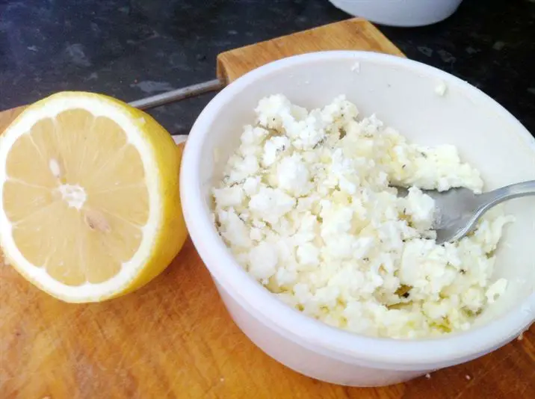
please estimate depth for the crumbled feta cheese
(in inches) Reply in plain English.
I'd say 10.9 inches.

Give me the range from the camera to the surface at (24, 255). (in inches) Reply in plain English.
Close to 11.4 inches.

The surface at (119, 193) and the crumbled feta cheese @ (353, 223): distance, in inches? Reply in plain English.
Close to 3.1 inches.

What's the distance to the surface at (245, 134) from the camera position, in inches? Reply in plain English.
I'd estimate 11.7 inches.

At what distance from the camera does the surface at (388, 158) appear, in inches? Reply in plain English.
Depth: 12.1 inches.

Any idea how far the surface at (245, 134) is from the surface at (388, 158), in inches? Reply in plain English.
I'd say 2.1 inches.

